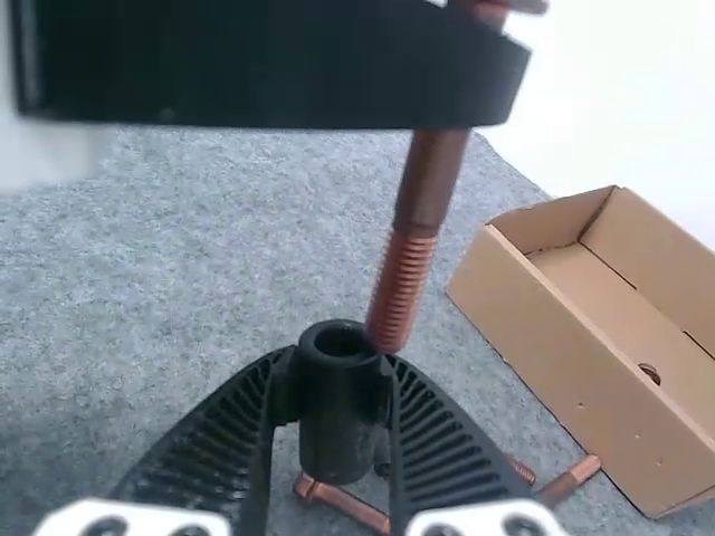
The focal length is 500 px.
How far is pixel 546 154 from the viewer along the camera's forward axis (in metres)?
0.523

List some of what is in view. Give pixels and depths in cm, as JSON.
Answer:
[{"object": "black sleeve", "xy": [333, 408], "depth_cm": 11.8}]

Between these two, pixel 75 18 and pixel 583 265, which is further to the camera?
pixel 583 265

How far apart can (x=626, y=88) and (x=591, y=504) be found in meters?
0.353

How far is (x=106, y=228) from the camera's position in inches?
12.61

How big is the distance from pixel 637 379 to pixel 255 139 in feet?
1.113

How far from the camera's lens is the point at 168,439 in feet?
0.292

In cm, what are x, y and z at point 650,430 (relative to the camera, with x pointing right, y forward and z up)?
(15.1, 27.1, -8.7)

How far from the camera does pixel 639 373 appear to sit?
0.271 metres

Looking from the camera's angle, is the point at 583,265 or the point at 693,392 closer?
the point at 693,392

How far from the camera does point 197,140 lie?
40.9 cm

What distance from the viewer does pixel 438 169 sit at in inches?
3.58

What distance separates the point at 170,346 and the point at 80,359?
0.043 metres

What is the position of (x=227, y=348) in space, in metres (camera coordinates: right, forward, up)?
(-0.080, 0.287, -0.046)

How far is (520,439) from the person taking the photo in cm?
30.3

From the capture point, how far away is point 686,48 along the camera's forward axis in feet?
1.341

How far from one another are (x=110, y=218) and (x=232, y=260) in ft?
0.269

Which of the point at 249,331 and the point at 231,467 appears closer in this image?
the point at 231,467
